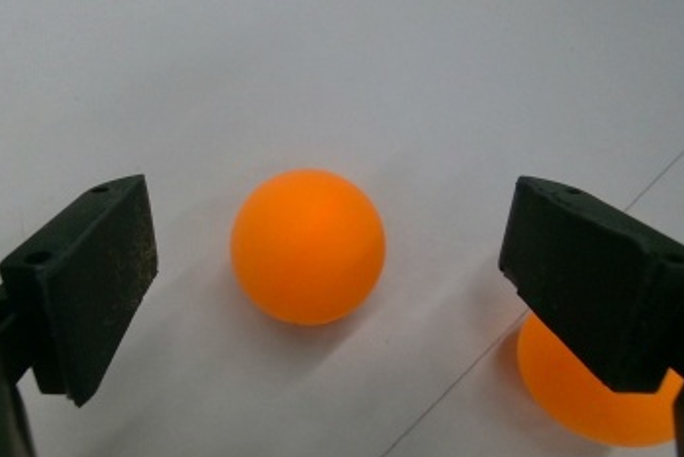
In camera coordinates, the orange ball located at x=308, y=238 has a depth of 4 in.
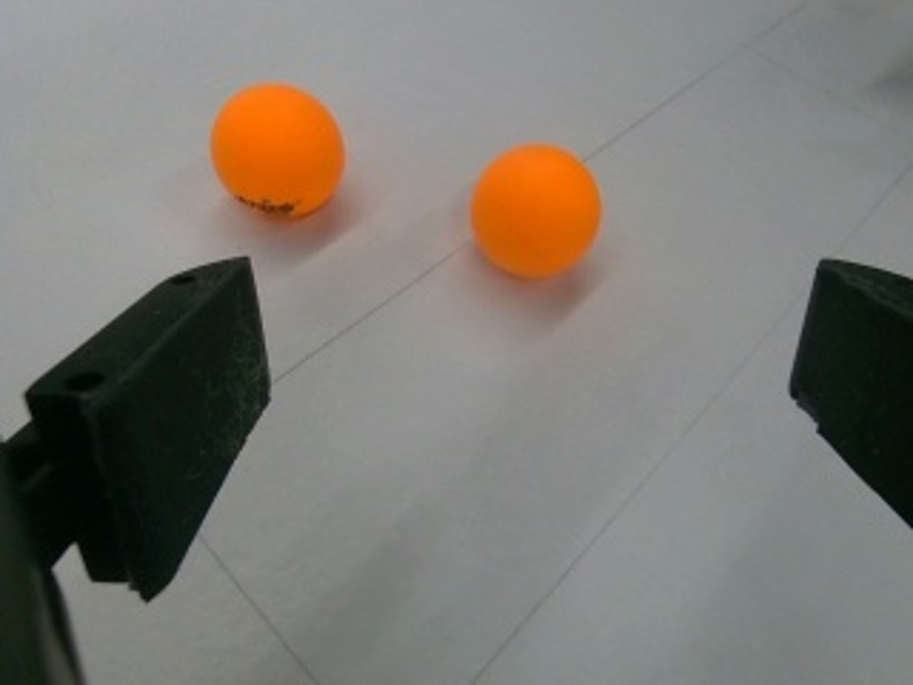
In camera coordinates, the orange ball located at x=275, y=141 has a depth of 7 in.
